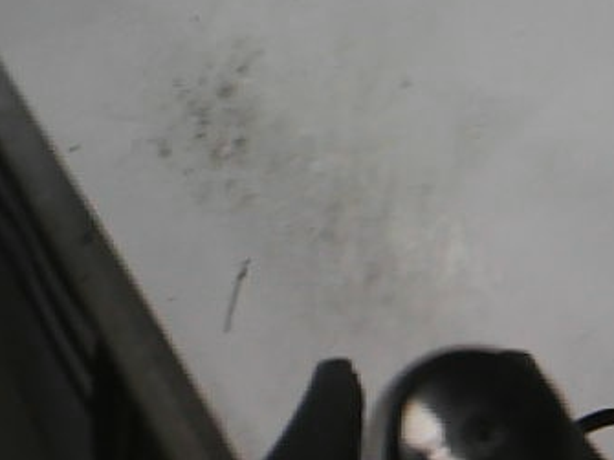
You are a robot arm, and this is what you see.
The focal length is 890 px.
Query: Are the camera and the spot at pixel 460,332 less than 20 cm apart?
Result: No
Query: does the spot at pixel 416,330 sit further than 40 cm away from the lens
Result: No
Query: Relative to the spot at pixel 519,288, how far back does the spot at pixel 138,136 sit?
Result: Approximately 10.7 cm
Query: Estimate how far from the lens the spot at pixel 492,0 is.
Result: Approximately 28.2 cm
Query: Camera-to-spot at pixel 594,140 range?
Result: Approximately 24.8 cm
Query: distance camera the spot at pixel 328,358
Result: Approximately 27.8 cm
Query: how far is it the spot at pixel 460,332 to the spot at pixel 519,288
Result: Approximately 2.1 cm
